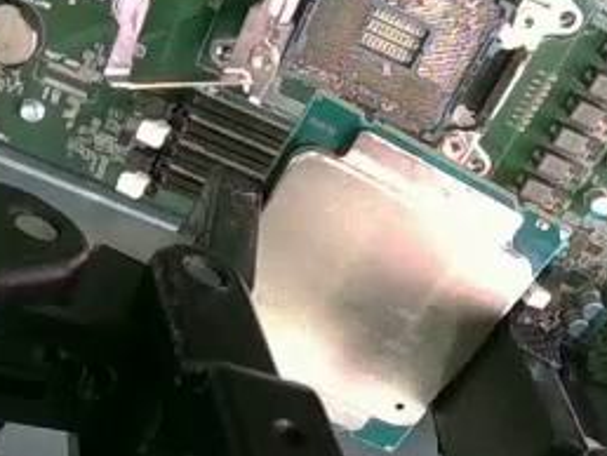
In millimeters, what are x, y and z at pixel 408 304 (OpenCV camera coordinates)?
(16, 12, 146)

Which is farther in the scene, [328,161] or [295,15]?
[295,15]

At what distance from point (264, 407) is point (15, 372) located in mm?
33

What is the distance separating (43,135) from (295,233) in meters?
0.21

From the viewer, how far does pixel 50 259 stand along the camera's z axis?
10.1 centimetres

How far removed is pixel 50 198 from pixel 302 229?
0.651ft

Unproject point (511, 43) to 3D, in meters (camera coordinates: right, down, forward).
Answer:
(0.066, -0.058, 0.305)

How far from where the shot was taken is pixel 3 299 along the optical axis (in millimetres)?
95

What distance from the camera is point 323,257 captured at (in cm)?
14.3

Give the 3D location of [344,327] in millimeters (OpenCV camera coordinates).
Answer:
(7, 16, 147)

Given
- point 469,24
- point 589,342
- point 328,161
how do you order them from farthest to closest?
point 589,342 > point 469,24 > point 328,161

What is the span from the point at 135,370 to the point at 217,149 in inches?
8.78

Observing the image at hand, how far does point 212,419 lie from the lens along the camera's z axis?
0.09 metres

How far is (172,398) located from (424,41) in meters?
0.23

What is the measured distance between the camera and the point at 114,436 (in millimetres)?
106

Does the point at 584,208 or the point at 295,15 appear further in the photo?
the point at 584,208

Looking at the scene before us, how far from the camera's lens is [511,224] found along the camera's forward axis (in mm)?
147

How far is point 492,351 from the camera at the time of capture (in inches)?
5.78

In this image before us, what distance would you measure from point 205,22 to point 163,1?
0.048 feet

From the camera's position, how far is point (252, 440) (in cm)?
8.2

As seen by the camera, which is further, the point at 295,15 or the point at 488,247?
the point at 295,15

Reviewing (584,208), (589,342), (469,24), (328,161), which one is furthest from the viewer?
(589,342)

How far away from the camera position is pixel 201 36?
1.014ft
